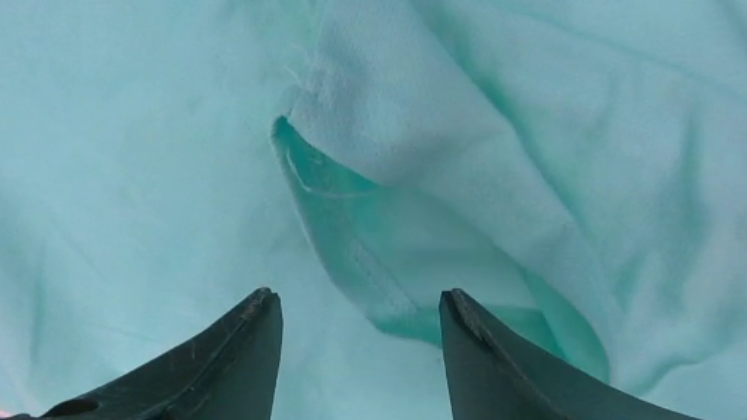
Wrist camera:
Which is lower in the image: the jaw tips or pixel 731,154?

The jaw tips are lower in the image.

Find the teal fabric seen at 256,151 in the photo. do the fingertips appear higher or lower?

The fingertips are lower in the photo.

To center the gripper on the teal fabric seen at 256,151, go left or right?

That's left.

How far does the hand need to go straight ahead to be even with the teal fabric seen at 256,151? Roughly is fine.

The teal fabric seen at 256,151 is 6 cm ahead.

